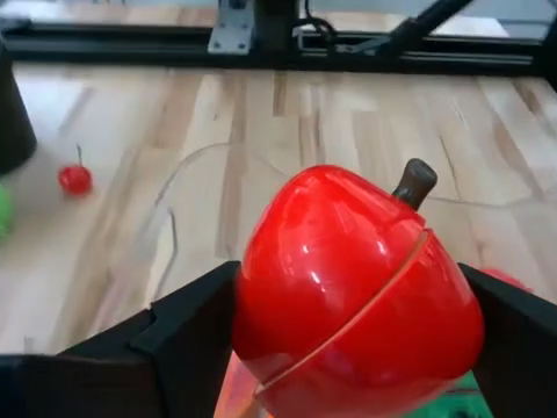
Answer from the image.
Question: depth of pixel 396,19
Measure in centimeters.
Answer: 57.0

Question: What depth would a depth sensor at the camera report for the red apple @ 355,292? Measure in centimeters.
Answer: 6.7

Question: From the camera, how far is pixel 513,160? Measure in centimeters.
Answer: 37.2

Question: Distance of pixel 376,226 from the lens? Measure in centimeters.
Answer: 7.2

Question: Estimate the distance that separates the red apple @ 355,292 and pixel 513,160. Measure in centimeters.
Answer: 38.9

